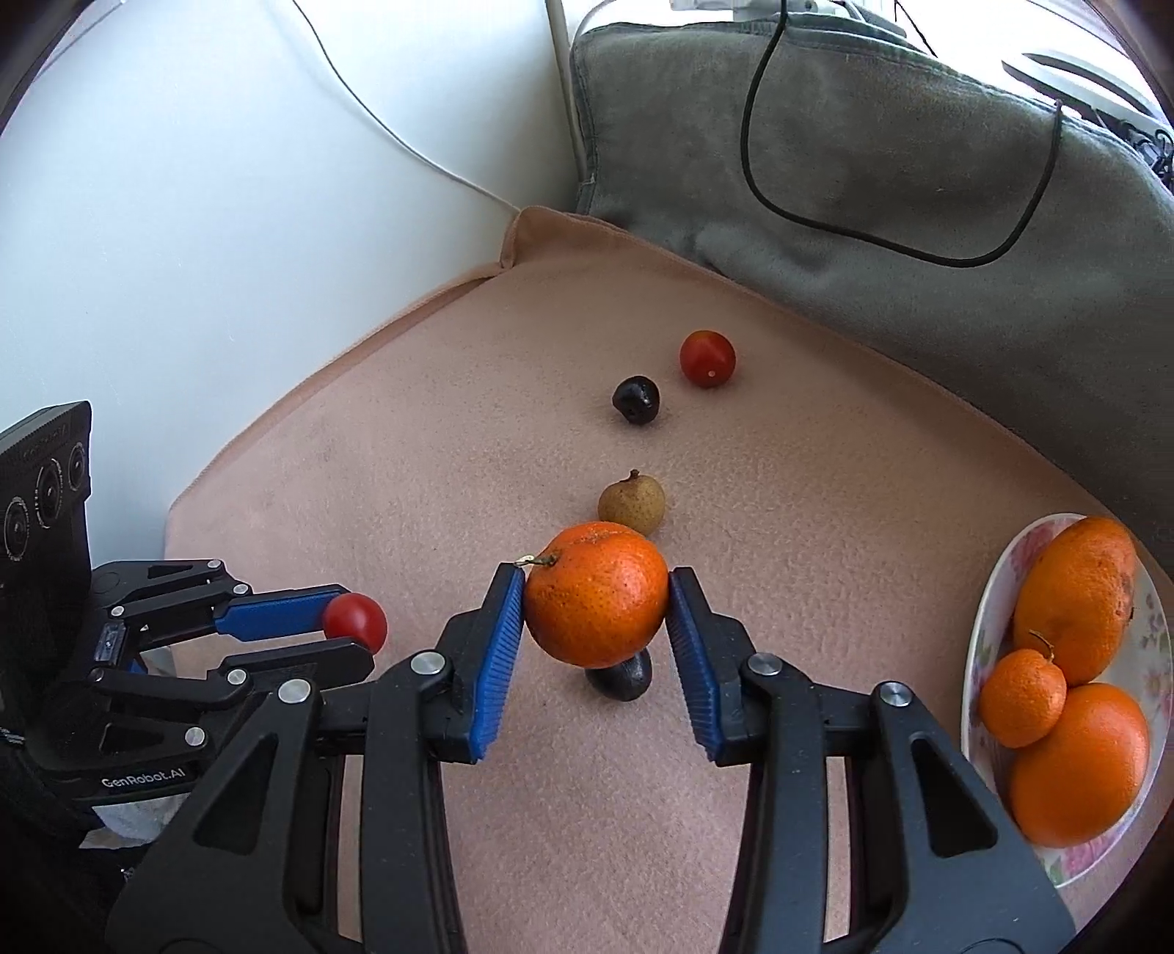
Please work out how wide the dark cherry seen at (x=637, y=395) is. 0.024m or so.
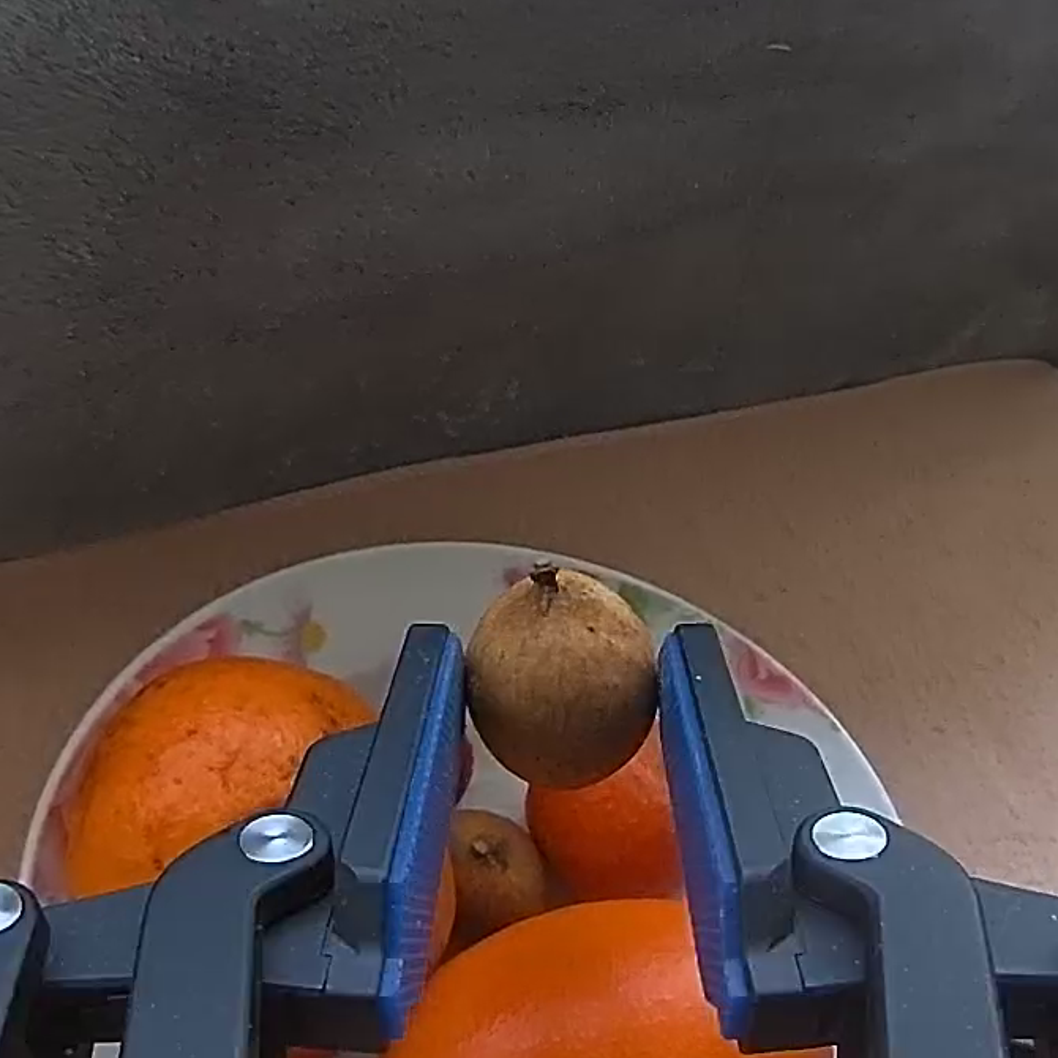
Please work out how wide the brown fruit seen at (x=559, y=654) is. 0.025m or so.
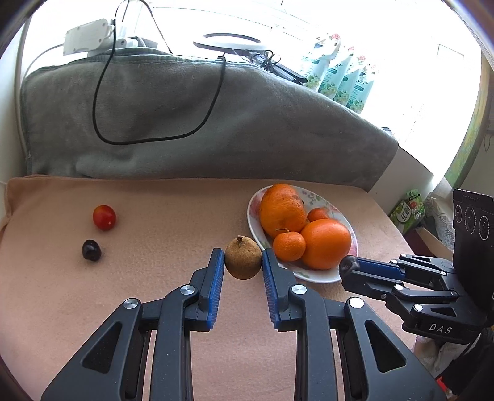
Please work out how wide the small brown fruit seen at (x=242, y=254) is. 0.025m or so.
